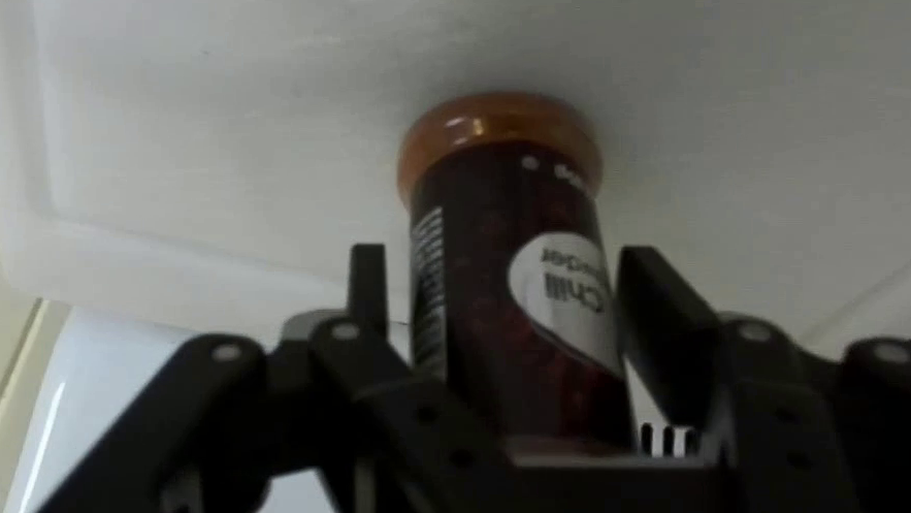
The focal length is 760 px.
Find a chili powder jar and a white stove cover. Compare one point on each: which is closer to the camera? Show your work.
Chili powder jar: at (506, 281), depth ~ 15.1 cm
White stove cover: at (232, 128), depth ~ 19.6 cm
Comparison: 15.1 < 19.6
Closer: chili powder jar
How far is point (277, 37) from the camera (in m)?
0.172
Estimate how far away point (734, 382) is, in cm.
10.3
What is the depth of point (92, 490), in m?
0.088
